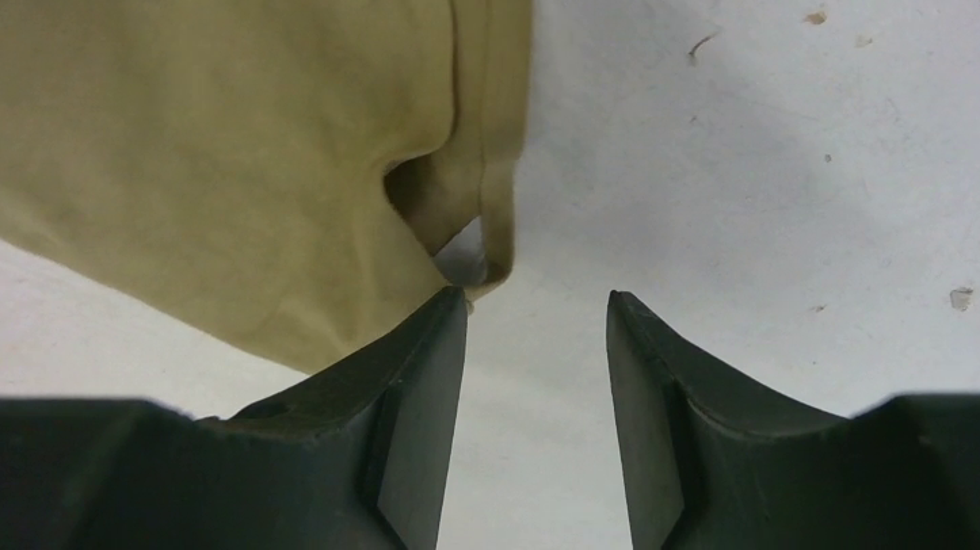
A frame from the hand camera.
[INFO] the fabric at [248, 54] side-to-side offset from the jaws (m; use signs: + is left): +0.06
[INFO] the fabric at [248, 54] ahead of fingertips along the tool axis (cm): 3
